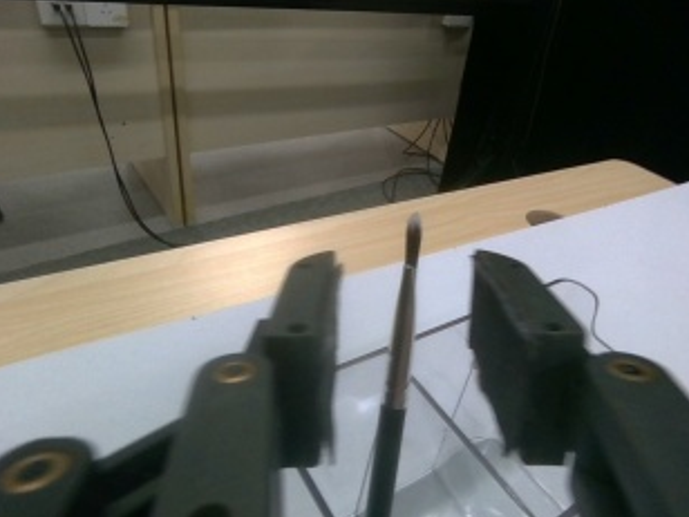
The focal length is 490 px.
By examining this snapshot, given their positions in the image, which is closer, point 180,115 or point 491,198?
point 491,198

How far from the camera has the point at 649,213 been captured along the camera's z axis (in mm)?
466

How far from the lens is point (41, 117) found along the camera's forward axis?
1.142 m

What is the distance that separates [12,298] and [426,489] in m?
0.274

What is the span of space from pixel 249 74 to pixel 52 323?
1.223 meters

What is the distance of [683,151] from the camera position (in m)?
1.042

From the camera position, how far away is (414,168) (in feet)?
6.743

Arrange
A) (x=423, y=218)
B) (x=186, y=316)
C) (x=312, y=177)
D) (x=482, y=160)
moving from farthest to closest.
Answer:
1. (x=312, y=177)
2. (x=482, y=160)
3. (x=423, y=218)
4. (x=186, y=316)

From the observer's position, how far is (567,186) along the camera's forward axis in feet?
1.780

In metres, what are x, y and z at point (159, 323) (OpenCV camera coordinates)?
(-0.114, 0.040, 0.305)

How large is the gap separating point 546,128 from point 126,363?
4.611ft

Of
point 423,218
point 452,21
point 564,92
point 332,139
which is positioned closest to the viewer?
point 423,218

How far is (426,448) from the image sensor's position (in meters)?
0.226

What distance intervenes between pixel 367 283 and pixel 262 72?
1229 mm

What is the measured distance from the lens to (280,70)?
4.673 ft

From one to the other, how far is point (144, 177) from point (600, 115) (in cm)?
137.6

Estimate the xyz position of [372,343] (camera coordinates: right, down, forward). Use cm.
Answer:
(1.7, 4.9, 28.2)

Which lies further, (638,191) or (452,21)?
(452,21)

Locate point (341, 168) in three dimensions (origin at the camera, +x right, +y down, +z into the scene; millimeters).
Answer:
(-12, -363, 1976)

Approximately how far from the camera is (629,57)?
111.4cm

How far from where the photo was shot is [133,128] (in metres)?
1.274

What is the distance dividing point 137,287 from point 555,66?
1.332 m

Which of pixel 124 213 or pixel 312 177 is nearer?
pixel 124 213
